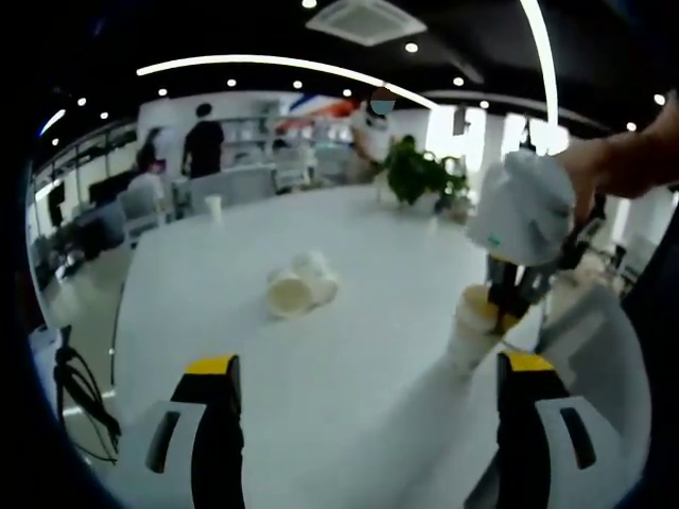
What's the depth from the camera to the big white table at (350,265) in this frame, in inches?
20.4
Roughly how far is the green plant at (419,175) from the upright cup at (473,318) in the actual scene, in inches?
26.8
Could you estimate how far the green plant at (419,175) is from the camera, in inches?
30.8
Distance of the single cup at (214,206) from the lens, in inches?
29.1
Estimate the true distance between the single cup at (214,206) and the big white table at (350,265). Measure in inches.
25.3
